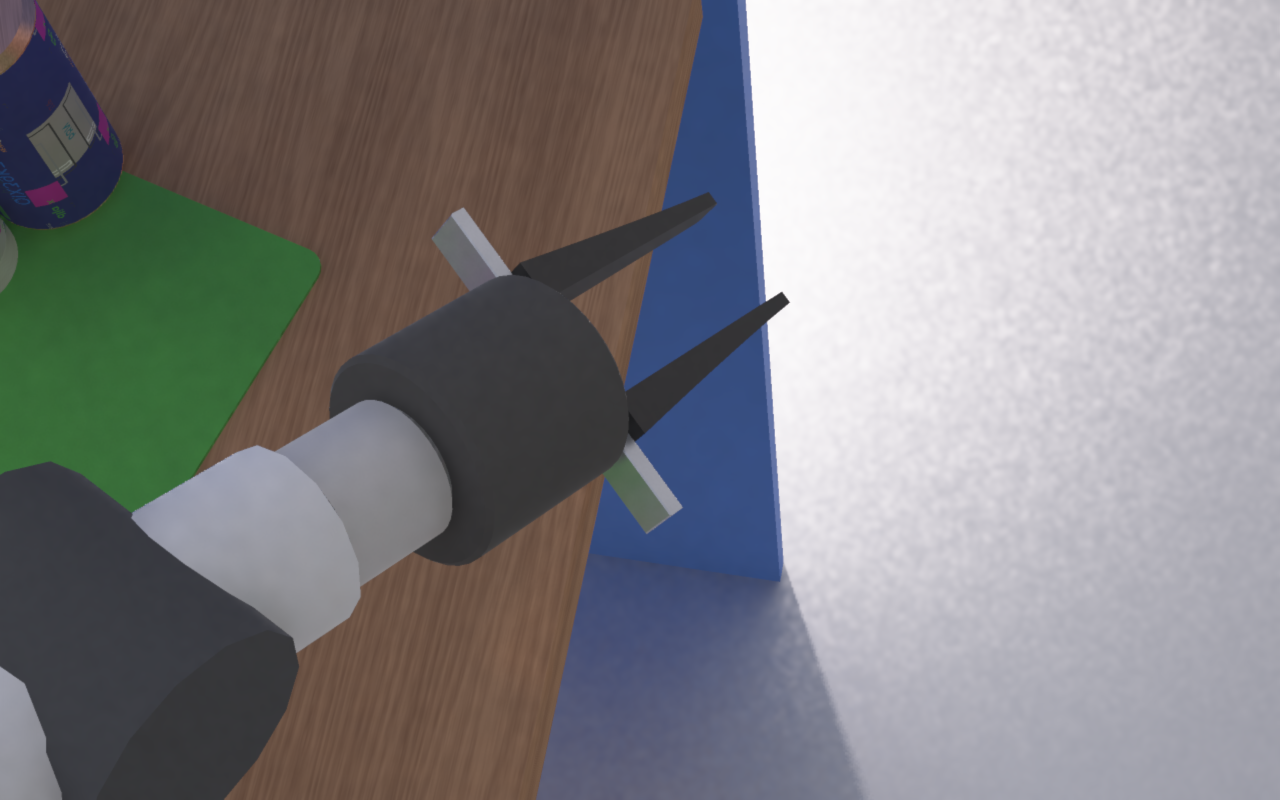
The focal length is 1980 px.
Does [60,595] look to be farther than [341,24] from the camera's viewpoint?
No

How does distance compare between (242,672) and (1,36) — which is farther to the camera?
(1,36)

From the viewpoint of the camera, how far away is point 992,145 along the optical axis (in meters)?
1.991

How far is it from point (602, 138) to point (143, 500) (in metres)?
0.265

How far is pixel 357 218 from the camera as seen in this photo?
91.3 centimetres

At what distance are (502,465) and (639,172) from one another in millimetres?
364

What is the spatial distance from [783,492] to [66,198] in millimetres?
1046

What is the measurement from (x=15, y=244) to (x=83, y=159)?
0.196ft

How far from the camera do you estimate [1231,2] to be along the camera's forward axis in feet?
6.683

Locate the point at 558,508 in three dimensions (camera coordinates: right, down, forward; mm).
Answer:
(-35, 46, 843)

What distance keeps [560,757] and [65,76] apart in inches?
40.56

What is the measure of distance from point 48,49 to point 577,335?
0.363m

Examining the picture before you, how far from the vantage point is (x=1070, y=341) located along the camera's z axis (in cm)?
189.2

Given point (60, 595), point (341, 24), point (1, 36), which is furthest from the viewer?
point (341, 24)

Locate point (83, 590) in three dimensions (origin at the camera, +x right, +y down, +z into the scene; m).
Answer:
(-0.138, 0.047, 0.491)

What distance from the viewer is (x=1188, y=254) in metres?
1.919

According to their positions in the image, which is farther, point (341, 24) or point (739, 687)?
point (739, 687)

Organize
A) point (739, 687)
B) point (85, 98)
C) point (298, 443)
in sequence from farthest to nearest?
1. point (739, 687)
2. point (85, 98)
3. point (298, 443)

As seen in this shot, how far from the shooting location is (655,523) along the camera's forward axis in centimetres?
62.6

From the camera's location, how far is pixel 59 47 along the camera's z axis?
856mm

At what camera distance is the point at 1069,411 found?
1.861 metres

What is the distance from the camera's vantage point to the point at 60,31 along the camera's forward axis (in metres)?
0.974

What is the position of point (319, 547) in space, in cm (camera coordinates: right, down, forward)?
(-8.7, 4.0, 53.6)
